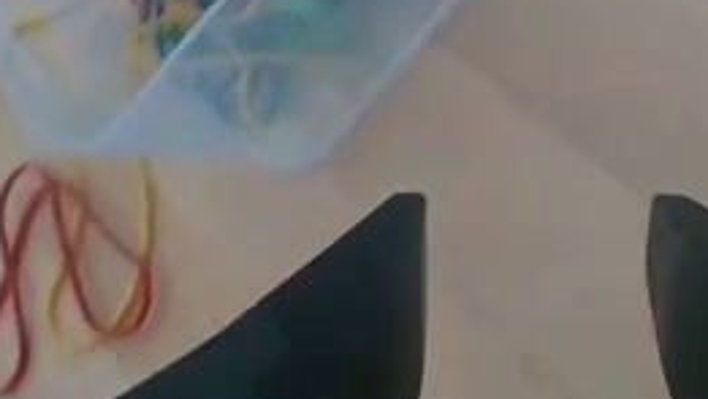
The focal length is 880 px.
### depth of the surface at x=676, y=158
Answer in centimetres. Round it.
roughly 21 cm

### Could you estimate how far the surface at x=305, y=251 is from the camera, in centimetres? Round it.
roughly 27 cm

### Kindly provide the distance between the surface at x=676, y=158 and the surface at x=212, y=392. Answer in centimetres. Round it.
roughly 17 cm

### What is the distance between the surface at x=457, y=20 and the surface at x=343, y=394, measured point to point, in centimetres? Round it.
roughly 20 cm

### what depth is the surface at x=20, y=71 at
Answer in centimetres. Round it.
roughly 35 cm

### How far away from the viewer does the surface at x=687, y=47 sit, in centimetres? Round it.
roughly 21 cm

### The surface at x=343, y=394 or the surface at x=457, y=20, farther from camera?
the surface at x=457, y=20

